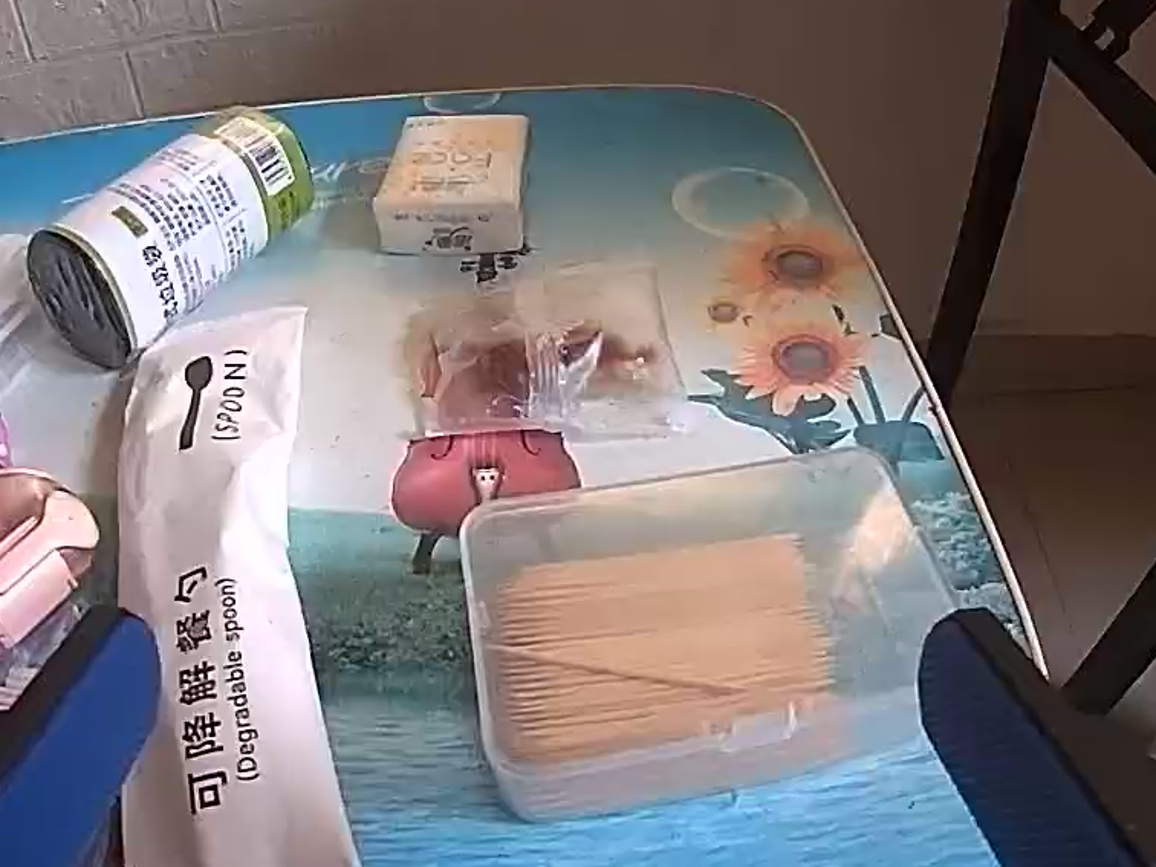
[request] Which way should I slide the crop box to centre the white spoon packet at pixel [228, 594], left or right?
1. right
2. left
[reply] 2
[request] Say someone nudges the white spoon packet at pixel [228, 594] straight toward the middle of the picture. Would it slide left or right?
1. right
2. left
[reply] 1
